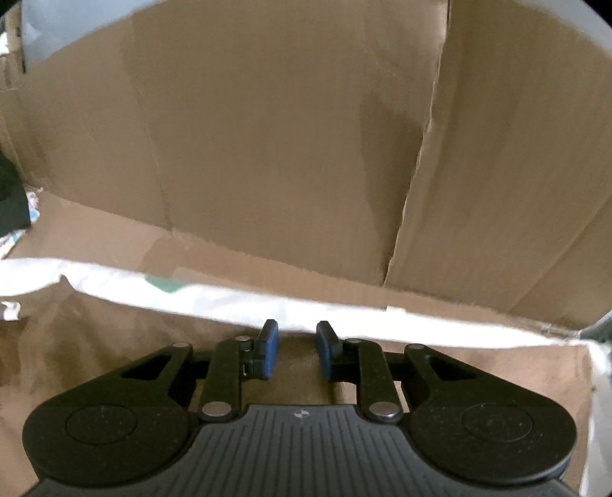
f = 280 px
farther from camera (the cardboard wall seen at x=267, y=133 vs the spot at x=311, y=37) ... the cardboard wall seen at x=267, y=133
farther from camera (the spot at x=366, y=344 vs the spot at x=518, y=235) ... the spot at x=518, y=235
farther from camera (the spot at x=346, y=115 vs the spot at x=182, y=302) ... the spot at x=182, y=302
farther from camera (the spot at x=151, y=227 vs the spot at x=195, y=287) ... the spot at x=151, y=227
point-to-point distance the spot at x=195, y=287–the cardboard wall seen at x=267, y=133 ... 13cm
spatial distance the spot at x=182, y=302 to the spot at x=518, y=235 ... 24cm
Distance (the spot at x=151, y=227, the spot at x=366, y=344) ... 28cm
